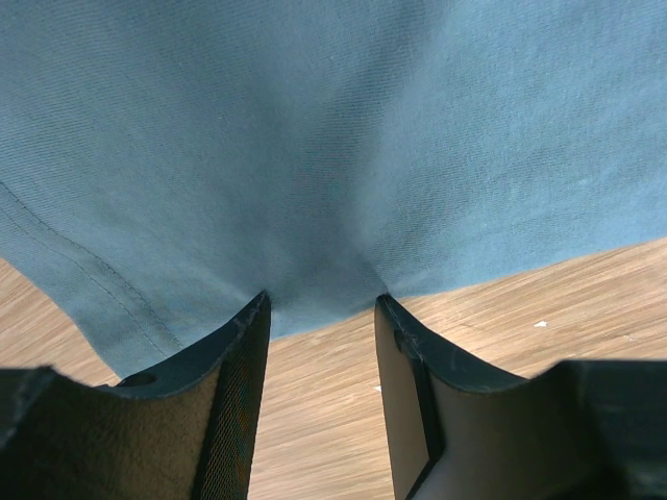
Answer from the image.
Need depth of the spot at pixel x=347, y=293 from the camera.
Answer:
Its depth is about 0.147 m.
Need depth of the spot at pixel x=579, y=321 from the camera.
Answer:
Its depth is about 0.156 m.
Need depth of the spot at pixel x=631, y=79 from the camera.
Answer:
Its depth is about 0.100 m.
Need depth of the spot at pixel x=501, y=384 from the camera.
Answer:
Its depth is about 0.069 m.
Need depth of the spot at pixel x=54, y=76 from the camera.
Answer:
Its depth is about 0.097 m.
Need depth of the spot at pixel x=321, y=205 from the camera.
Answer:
Its depth is about 0.123 m.
